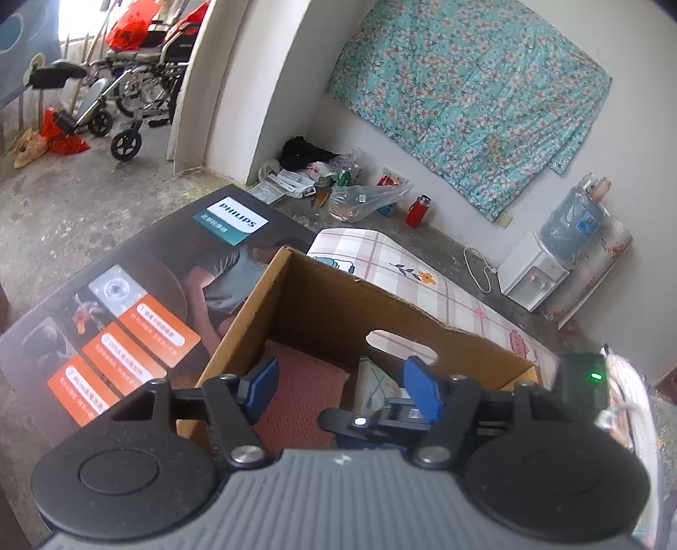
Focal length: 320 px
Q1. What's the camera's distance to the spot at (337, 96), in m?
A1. ~1.516 m

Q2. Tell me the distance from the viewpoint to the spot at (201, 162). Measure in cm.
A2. ~135.0 cm

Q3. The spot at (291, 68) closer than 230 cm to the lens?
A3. Yes

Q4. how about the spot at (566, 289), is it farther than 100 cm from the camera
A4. Yes

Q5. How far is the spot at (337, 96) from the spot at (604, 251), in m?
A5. ~1.768 m

